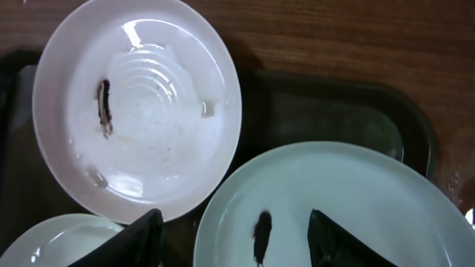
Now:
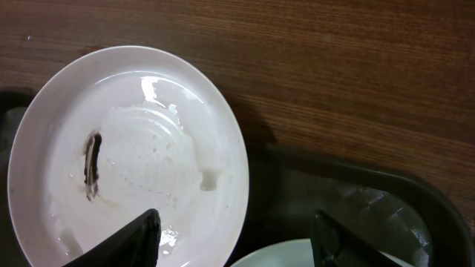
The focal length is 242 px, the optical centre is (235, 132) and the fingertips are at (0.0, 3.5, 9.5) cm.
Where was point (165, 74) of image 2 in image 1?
[159, 15]
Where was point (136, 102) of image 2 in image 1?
[135, 46]
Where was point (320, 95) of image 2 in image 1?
[303, 25]
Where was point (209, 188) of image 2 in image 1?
[209, 115]
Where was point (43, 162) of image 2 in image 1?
[61, 109]
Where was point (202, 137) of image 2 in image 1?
[199, 71]
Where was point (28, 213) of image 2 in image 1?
[57, 154]
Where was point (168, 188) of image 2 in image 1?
[173, 119]
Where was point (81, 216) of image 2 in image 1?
[101, 153]
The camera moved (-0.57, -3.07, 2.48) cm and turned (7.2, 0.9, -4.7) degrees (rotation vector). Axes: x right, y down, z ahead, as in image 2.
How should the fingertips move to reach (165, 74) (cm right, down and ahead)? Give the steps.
Same point in image 1: (159, 15)
Lens distortion: small
Corrected for the turn = (159, 15) rotated by (-7.2, -0.9, 4.7) degrees = (167, 45)
Parallax in y = 45 - 74 = -29 px
Pixels from centre = 45 - 132 = -87 px
Depth = (focal length * move down - pixels from centre * move ahead) / parallax = (242 * (-3.07) - (-87) * 2.48) / (-29) = (-742.94 - (-215.76)) / (-29) = -527.18 / (-29) = 18.2 cm
Right of the camera = (x - centre x) * depth / focal length = (165 - 235) * 18.2 / 242 = -5.3 cm
Down from the camera = (y - centre y) * depth / focal length = (74 - 132) * 18.2 / 242 = -4.4 cm
Offset = (right, down, depth) - fingertips = (-5.3, -4.4, 18.2) - (0.0, 3.5, 9.5) = (-5.3, -7.9, 8.7) cm
Between the fingers? no
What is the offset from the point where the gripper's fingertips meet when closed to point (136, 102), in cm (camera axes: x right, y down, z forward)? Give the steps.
Same point in image 1: (135, 46)
Lens distortion: small
Corrected for the turn = (135, 46) rotated by (-7.2, -0.9, 4.7) degrees = (140, 71)
Parallax in y = 71 - 102 = -31 px
Pixels from centre = 71 - 132 = -61 px
Depth = (focal length * move down - pixels from centre * move ahead) / parallax = (242 * (-3.07) - (-61) * 2.48) / (-31) = (-742.94 - (-151.28)) / (-31) = -591.66 / (-31) = 19.1 cm
Right of the camera = (x - centre x) * depth / focal length = (136 - 235) * 19.1 / 242 = -7.8 cm
Down from the camera = (y - centre y) * depth / focal length = (102 - 132) * 19.1 / 242 = -2.4 cm
Offset = (right, down, depth) - fingertips = (-7.8, -2.4, 19.1) - (0.0, 3.5, 9.5) = (-7.8, -5.9, 9.6) cm
Between the fingers? no
